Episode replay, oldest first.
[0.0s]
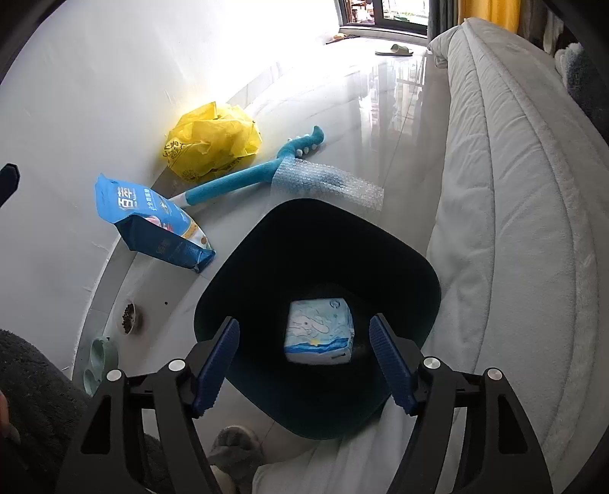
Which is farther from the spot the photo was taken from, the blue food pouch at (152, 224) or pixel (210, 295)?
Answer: The blue food pouch at (152, 224)
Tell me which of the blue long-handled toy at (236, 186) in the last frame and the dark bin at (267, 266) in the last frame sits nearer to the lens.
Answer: The dark bin
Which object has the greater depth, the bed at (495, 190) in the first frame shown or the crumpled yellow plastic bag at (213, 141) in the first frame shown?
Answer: The crumpled yellow plastic bag
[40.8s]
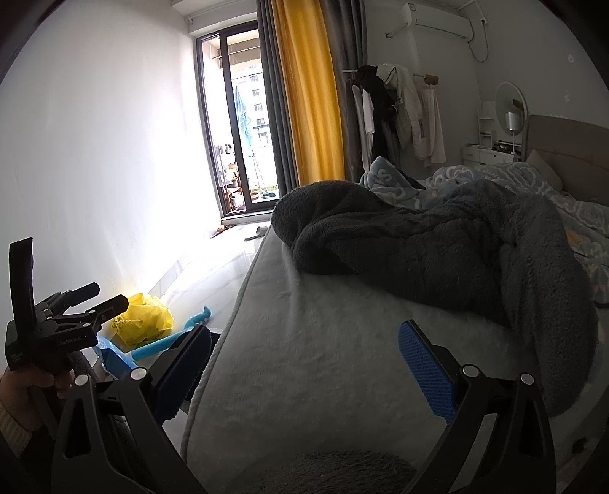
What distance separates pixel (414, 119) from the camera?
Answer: 61.8 inches
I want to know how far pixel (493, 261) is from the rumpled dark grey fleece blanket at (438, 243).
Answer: 4.8 inches
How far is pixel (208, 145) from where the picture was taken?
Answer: 83.3 inches
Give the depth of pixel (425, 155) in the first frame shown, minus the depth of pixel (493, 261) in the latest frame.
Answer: 10.8 inches
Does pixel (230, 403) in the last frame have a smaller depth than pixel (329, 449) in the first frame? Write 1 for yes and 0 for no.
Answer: 0
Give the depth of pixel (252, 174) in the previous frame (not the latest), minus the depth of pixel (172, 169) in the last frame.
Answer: -35.7 inches
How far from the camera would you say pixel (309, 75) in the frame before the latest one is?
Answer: 36.7 inches
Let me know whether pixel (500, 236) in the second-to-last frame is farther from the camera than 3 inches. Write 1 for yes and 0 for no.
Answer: 1
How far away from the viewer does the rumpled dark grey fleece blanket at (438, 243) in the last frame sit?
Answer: 15.0 inches
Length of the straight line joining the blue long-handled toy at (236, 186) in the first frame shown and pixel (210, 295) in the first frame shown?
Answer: 18.6 inches
